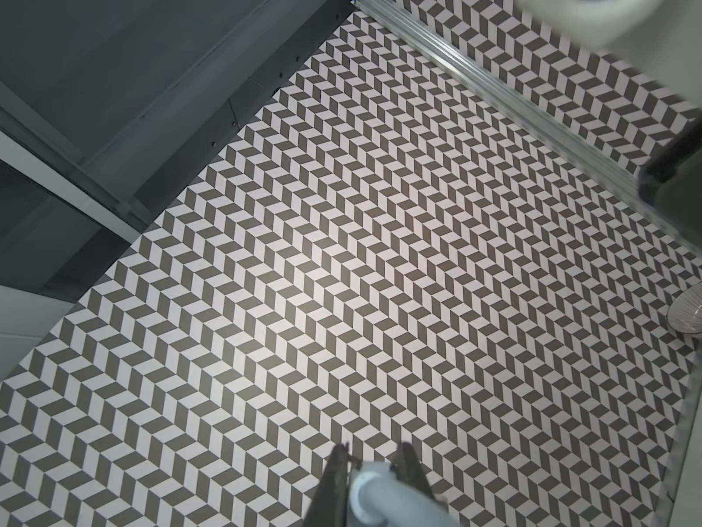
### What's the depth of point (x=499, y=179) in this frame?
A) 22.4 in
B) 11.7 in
A

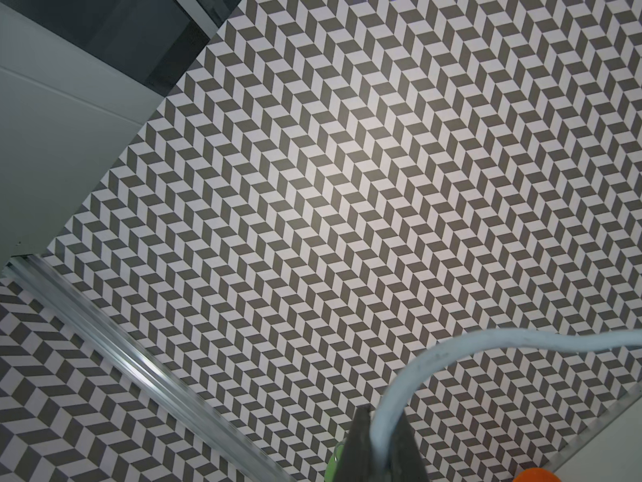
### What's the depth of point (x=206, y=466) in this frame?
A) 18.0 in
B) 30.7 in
A

